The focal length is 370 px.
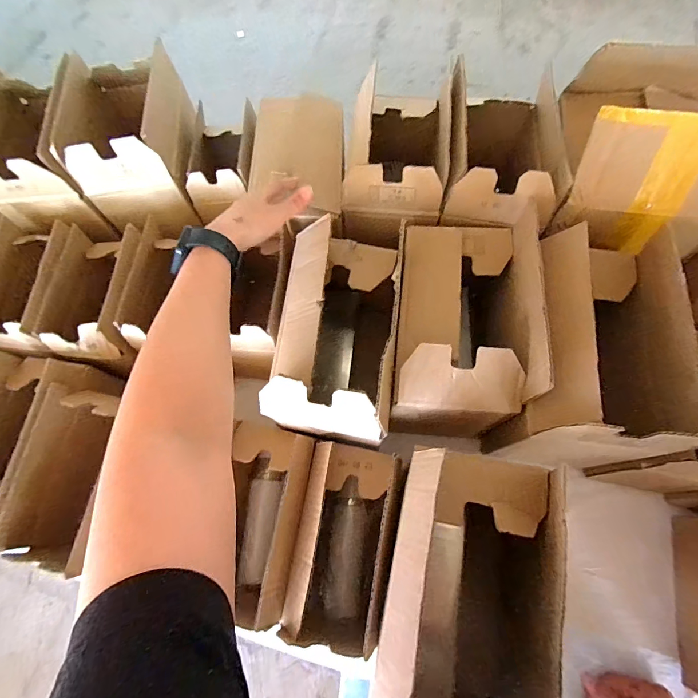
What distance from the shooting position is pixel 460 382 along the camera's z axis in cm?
37.2

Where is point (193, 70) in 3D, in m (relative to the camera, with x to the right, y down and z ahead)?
(-0.783, -1.401, 1.866)

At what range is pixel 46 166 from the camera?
48.3 cm

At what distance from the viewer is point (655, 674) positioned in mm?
409

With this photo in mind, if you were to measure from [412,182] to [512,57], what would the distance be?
5.874 ft

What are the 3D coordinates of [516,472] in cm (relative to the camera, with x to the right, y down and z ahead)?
(15.5, 11.4, 34.4)

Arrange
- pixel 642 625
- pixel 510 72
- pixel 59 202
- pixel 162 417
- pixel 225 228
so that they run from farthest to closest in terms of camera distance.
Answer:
pixel 510 72 → pixel 59 202 → pixel 642 625 → pixel 225 228 → pixel 162 417

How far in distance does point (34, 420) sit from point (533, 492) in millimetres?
509

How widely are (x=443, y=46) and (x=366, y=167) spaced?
2.001 metres

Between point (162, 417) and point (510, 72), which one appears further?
point (510, 72)

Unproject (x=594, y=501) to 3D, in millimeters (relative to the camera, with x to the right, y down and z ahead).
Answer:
(314, 195, 475)

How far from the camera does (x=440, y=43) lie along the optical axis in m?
1.886

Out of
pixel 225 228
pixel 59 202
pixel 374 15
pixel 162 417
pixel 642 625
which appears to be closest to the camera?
pixel 162 417

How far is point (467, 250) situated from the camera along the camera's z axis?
1.495 ft

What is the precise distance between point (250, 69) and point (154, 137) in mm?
1834

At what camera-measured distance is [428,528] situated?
28.6cm

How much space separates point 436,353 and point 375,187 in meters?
0.228

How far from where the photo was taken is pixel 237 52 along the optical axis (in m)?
1.951

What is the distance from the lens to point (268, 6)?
6.887ft

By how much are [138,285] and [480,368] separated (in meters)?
0.419

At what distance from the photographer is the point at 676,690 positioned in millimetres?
402

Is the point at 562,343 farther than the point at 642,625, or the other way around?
the point at 642,625

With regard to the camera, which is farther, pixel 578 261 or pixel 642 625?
pixel 642 625
